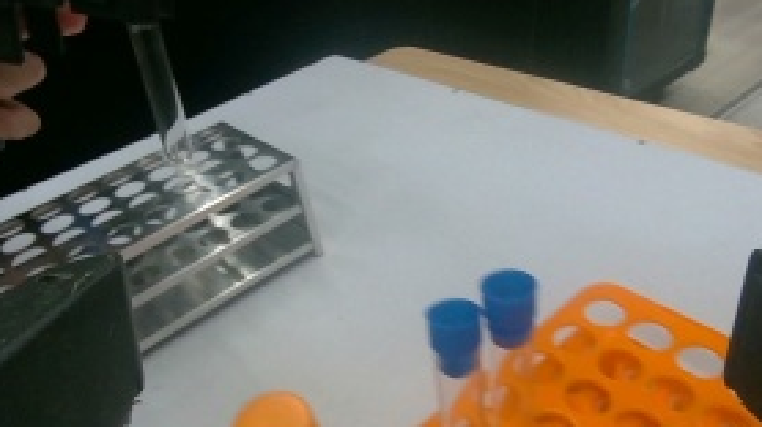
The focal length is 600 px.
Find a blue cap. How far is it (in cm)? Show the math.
Position in the image: (450, 316)
Edges: (450, 299), (459, 375)
Span in pixels = √((459 − 450)² + (375 − 299)²) = 77 px
True span ≈ 2.2 cm
Distance from the camera = focal length × true span ÷ span in pixels = 600 × 2.2 ÷ 77 = 17.1 cm
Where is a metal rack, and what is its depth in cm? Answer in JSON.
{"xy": [206, 220], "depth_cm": 35.8}
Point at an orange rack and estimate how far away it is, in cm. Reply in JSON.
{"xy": [626, 384], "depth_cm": 23.5}
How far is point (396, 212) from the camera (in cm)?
43.9
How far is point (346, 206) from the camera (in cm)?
45.4
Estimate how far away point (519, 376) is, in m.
0.184
